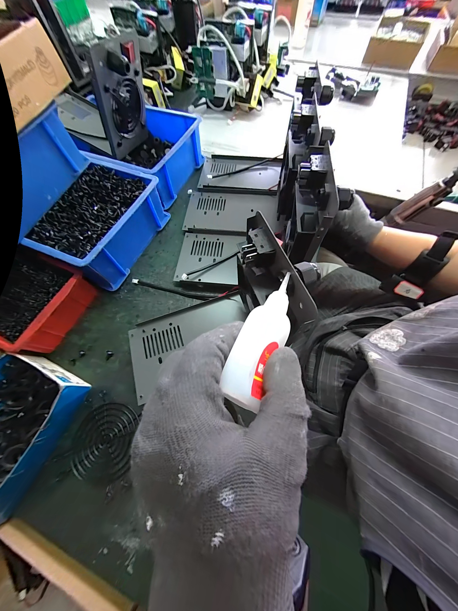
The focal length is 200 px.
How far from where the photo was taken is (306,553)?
134mm

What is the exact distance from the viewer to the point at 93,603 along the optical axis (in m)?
0.202

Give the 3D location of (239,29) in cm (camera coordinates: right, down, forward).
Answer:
(2.6, -68.3, 49.2)

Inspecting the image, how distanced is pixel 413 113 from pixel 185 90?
0.762 m

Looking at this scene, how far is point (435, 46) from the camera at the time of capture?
0.724m

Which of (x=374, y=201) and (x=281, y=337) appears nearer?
(x=281, y=337)

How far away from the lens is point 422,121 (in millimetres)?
647

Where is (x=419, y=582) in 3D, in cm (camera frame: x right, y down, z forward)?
(10.8, 15.7, 11.3)

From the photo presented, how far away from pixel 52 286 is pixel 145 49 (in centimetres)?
73.6

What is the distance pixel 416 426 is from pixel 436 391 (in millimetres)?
36

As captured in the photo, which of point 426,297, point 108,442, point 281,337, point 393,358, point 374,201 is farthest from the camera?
point 374,201

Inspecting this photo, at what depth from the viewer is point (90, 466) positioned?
242 mm

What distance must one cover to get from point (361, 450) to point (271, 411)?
0.513 feet

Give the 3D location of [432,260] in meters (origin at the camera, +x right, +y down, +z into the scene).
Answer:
(0.323, -0.071, 0.316)

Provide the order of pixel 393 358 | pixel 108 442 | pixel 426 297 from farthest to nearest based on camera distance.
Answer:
pixel 426 297 → pixel 108 442 → pixel 393 358

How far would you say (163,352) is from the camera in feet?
0.951

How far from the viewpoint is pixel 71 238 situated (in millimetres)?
303

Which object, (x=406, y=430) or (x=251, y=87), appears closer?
(x=406, y=430)

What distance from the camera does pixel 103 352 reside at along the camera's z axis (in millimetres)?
307

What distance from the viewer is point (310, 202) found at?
245mm

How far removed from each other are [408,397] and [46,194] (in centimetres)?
52.2

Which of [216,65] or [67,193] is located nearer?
[67,193]

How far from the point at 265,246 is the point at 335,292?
40.2 centimetres
